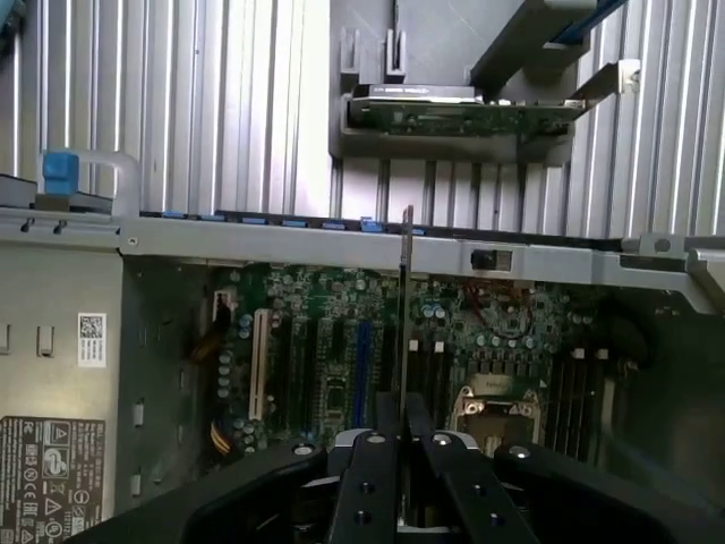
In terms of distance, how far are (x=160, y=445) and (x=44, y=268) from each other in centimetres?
13.0

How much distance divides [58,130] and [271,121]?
0.170m

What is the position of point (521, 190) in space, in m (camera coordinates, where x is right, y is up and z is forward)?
(0.139, 0.075, 0.387)

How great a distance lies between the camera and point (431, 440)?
0.111 meters

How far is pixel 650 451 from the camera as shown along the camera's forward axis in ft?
1.064

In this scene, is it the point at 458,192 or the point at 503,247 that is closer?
the point at 503,247

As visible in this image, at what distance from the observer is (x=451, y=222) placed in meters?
0.385

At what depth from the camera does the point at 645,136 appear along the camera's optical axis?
0.391 meters

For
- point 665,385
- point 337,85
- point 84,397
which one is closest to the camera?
point 84,397

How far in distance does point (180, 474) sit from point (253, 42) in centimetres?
33.9

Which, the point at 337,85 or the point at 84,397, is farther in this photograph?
the point at 337,85

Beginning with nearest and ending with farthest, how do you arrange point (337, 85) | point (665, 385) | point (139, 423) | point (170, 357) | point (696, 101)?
point (139, 423), point (170, 357), point (665, 385), point (337, 85), point (696, 101)

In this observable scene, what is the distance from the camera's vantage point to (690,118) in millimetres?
393

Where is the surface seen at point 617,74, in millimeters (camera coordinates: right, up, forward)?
(149, 118, 255)

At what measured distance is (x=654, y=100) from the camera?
39.1cm

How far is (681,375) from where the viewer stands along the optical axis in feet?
0.980

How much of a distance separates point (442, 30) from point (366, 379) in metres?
0.293

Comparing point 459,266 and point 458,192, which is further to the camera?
point 458,192

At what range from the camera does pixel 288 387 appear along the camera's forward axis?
363mm

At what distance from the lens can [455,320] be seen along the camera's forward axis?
1.206 ft

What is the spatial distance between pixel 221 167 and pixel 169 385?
0.181 m

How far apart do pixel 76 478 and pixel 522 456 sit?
214 millimetres

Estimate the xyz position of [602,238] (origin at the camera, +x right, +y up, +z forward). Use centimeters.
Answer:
(21.3, 3.4, 39.2)
